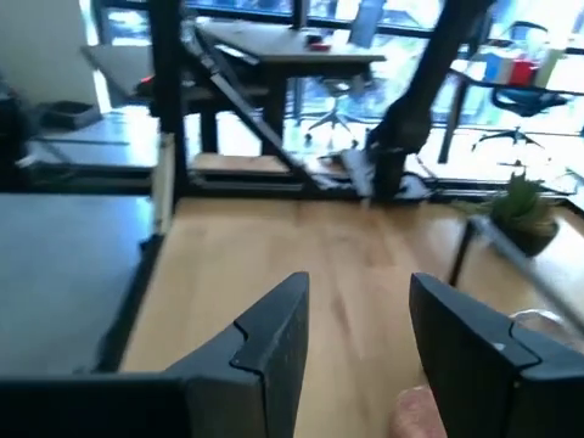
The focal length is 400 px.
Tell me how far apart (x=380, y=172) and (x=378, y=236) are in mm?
143

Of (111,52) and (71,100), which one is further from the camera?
(71,100)

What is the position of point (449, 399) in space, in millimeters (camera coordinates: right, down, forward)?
(33, 37, 78)

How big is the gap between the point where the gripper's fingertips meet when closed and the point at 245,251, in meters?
0.447

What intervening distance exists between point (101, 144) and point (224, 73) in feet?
8.371

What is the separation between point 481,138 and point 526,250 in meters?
3.500

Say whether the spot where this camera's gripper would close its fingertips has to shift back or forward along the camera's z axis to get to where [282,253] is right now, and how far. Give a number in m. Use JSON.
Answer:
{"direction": "forward", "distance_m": 0.441}

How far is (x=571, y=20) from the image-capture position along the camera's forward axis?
2.947m

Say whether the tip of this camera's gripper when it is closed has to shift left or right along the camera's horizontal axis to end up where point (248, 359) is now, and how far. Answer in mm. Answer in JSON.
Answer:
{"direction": "left", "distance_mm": 27}

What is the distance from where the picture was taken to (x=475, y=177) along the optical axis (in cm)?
79.2

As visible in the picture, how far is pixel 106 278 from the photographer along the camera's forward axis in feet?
5.503

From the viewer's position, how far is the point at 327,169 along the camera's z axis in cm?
78.2

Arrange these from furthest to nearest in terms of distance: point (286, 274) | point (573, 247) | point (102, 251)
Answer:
point (102, 251), point (573, 247), point (286, 274)

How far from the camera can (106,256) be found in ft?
5.904

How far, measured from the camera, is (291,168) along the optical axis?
650mm

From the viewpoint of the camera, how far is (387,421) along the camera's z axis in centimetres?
34.4

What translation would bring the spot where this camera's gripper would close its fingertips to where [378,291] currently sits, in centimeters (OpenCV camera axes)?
(9.1, 7.4, 38.5)

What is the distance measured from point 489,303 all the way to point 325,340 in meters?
0.227

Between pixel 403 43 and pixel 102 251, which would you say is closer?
pixel 102 251

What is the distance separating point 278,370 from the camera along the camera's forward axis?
0.067 meters

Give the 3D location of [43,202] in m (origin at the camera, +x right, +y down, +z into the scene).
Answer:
(-1.285, -0.085, 2.150)

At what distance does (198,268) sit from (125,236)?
156.4 centimetres

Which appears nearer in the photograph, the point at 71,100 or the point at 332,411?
the point at 332,411

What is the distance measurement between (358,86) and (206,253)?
3301mm

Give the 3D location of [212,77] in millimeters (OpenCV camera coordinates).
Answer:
(-113, -204, 576)

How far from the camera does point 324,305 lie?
46.4cm

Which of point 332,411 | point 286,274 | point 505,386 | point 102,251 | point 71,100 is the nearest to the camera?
point 505,386
